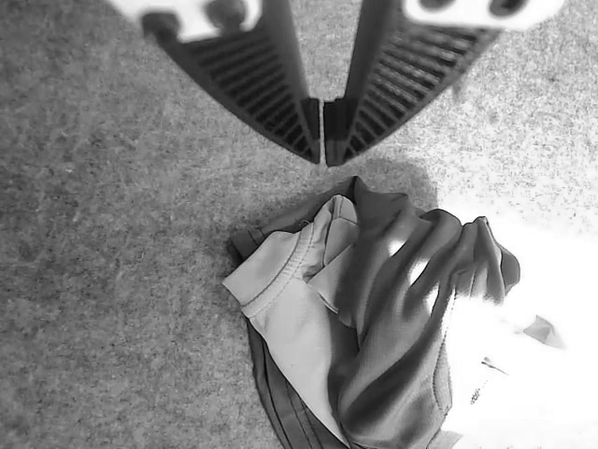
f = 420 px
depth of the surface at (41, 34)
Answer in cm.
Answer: ~24.7 cm
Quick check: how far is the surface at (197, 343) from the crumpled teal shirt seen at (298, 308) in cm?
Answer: ~7.1 cm
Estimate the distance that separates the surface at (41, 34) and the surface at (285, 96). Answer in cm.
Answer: ~22.2 cm
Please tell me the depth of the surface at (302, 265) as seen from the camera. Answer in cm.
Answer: ~25.2 cm
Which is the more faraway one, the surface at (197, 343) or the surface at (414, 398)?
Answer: The surface at (197, 343)
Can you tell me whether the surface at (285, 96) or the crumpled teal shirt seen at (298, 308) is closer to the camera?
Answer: The surface at (285, 96)
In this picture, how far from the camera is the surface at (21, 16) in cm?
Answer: ~24.4 cm
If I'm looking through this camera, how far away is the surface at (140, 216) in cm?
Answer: ~26.1 cm
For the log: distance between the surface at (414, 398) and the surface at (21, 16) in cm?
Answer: ~30.8 cm
